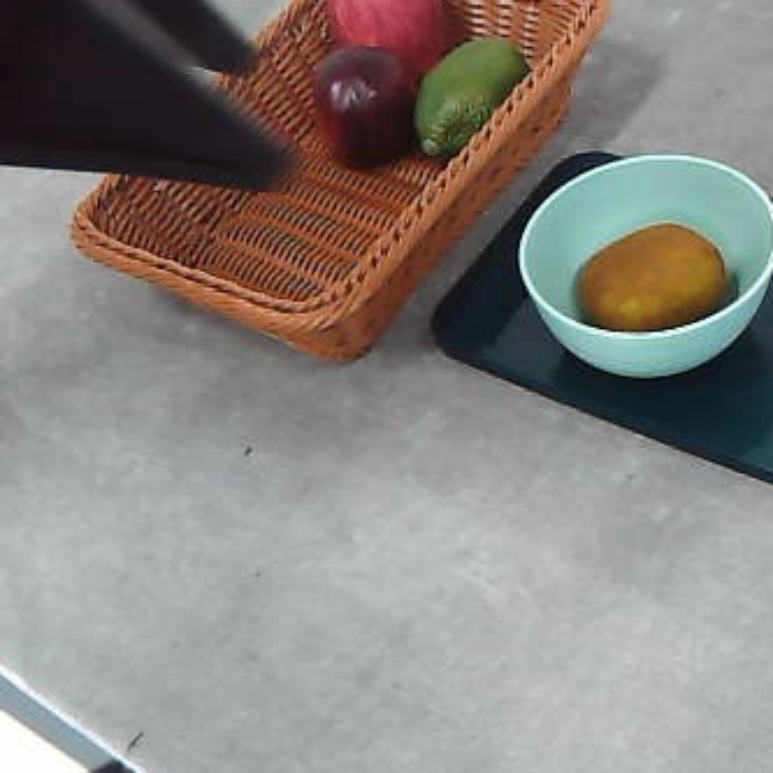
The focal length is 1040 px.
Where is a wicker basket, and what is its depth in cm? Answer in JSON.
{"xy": [279, 221], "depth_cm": 61.5}
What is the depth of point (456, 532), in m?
0.484
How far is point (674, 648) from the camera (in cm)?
43.6
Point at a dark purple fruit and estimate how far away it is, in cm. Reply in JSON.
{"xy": [363, 98], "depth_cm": 58.5}
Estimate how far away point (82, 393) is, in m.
0.573
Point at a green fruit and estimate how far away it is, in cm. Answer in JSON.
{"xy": [467, 94], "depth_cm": 57.7}
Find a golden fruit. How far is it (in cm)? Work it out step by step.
Pixel: (653, 275)
Edges: (579, 293), (722, 264)
Size in the image = √((722 - 579)² + (293 - 264)²) = 146 px
Physical size ≈ 6.9 cm
Distance = focal length × physical size / size in the image = 1040 × 6.9 / 146 = 49.2 cm
